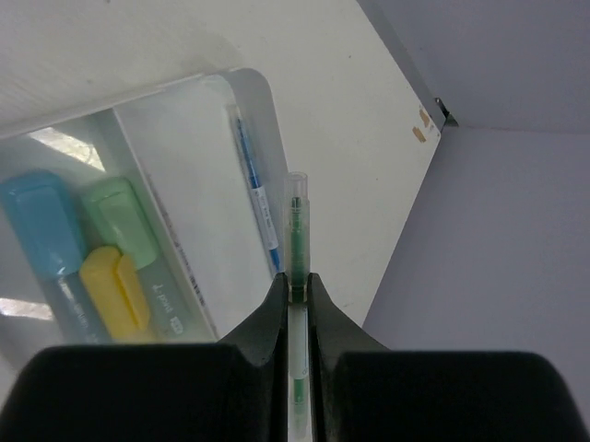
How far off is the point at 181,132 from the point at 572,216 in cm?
36.7

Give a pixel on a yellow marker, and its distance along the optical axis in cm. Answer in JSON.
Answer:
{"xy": [114, 285], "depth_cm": 16.9}

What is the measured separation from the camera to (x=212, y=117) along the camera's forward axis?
0.687 ft

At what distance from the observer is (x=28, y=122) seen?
0.151m

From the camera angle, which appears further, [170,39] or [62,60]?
[170,39]

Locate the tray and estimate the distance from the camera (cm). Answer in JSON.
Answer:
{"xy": [249, 84], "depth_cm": 20.0}

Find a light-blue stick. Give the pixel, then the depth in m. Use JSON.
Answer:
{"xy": [42, 217], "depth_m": 0.150}

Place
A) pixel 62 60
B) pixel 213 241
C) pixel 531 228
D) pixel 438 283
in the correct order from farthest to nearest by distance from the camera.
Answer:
pixel 438 283 > pixel 531 228 > pixel 213 241 > pixel 62 60

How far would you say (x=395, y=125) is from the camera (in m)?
0.343

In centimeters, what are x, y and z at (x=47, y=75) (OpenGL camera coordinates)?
(-10.9, 6.5, -15.3)

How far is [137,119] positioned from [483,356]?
0.191 meters

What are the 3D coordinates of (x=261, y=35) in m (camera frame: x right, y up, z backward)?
(-0.025, 0.117, -0.220)

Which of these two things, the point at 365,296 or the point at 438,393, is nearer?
the point at 438,393

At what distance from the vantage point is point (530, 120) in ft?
1.246

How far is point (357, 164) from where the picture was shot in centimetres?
31.8

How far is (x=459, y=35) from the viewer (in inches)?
12.12

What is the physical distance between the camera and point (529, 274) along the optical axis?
35.6 centimetres

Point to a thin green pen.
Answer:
(297, 221)

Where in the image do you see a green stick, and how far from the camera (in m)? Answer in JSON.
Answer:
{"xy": [120, 217], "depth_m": 0.173}

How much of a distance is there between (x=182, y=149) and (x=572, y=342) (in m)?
0.362

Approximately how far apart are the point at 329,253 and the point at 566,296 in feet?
0.741

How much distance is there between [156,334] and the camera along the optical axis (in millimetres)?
208
